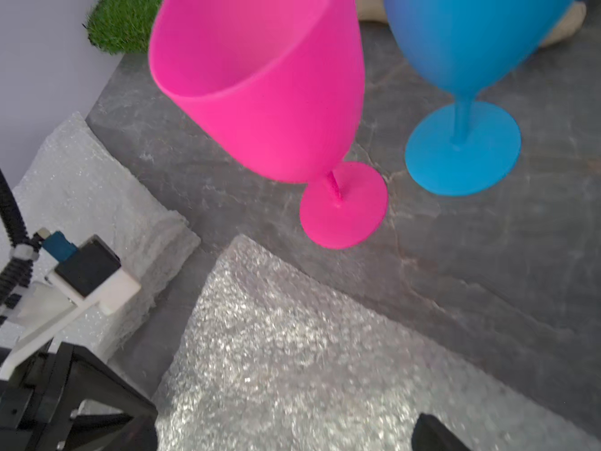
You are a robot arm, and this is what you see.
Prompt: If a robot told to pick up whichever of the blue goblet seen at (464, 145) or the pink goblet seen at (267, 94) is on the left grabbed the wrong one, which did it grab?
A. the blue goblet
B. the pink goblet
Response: A

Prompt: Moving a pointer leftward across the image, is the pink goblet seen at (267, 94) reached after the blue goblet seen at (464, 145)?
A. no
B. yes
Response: B

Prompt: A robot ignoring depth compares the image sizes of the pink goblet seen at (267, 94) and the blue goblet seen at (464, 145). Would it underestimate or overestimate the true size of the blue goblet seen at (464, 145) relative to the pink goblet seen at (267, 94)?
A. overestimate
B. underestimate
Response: B

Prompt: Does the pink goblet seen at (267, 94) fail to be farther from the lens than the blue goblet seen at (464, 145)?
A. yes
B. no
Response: A

